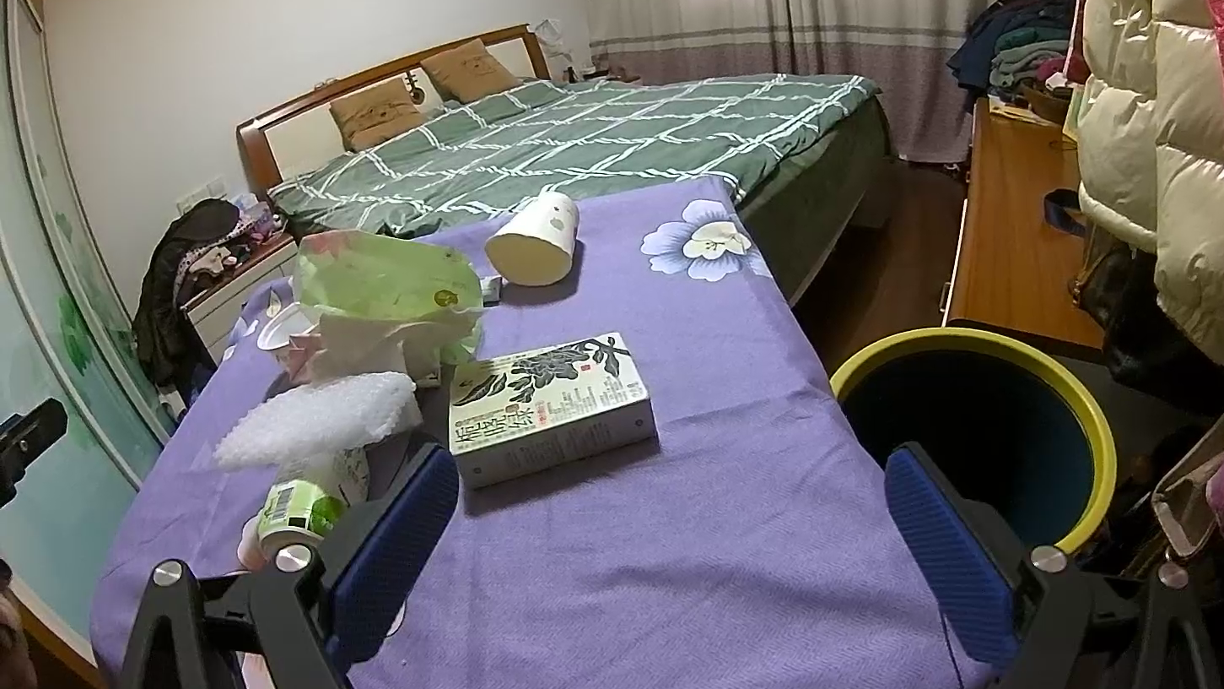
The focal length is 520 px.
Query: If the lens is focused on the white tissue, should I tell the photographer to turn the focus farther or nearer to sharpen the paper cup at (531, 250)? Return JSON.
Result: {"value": "farther"}
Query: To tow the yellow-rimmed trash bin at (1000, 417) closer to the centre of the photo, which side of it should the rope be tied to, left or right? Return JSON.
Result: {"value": "left"}
